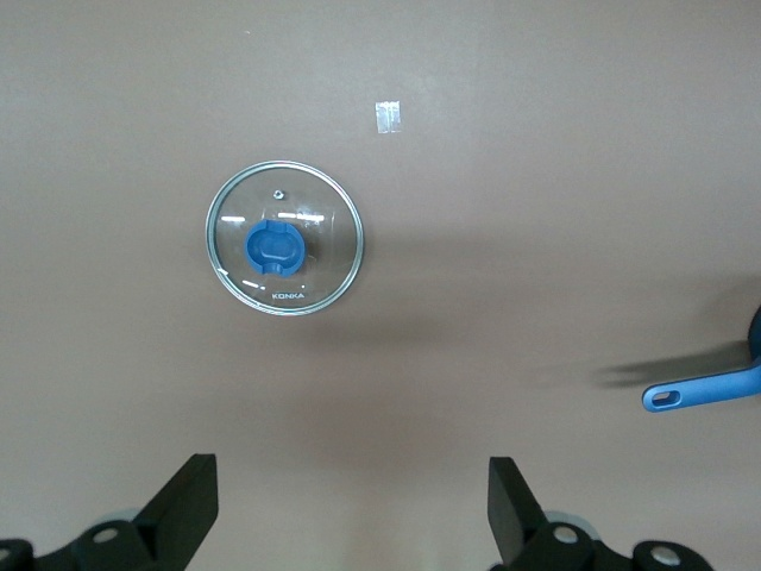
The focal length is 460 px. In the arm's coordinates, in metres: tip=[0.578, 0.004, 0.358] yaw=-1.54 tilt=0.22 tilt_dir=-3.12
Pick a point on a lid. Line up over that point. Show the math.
Lid: pixel (283, 238)
Going straight down, the gripper lands at: (375, 247)
Offset right in the picture: about -0.089 m
Offset up in the picture: about 0.022 m
Picture right, in the arm's axes = (cos(yaw), sin(yaw)) = (cos(-1.54), sin(-1.54)) = (0.031, -1.000)
Picture up, in the arm's axes = (-sin(yaw), cos(yaw)) = (1.000, 0.031)
Move = offset right * picture right + offset up * picture up = -0.089 * (0.031, -1.000) + 0.022 * (1.000, 0.031) = (0.019, 0.090) m
Target = tip + move = (0.578, 0.004) + (0.019, 0.090) = (0.597, 0.094) m
Distance to move = sqrt(0.019^2 + 0.090^2) = 0.092 m
Lined up already (within 0.02 m)? 0.092 >= 0.02, so no
